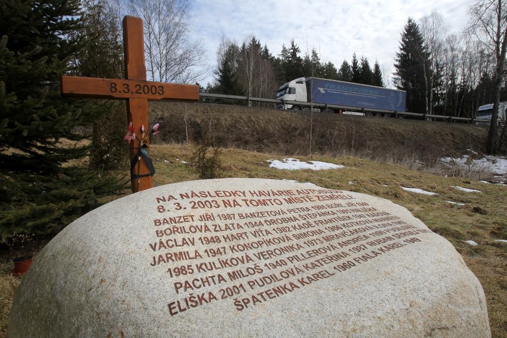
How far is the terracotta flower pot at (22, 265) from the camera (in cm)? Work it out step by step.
Edges: (13, 261), (32, 261)
Real size ≈ 19.1 cm
Size in the image = 32 − 13 = 19 px
Focal length ≈ 300 px
Distance = focal length × real size / size in the image = 300 × 19.1 / 19 = 301.6 cm
